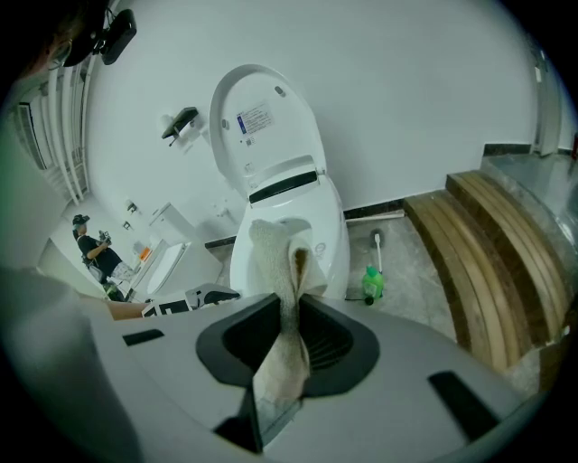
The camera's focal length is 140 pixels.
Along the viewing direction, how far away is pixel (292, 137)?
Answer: 0.462 m
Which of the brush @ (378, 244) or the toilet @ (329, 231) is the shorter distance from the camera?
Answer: The toilet
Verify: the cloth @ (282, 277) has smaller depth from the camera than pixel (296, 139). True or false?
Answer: True
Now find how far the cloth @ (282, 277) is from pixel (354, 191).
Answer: 0.837 m
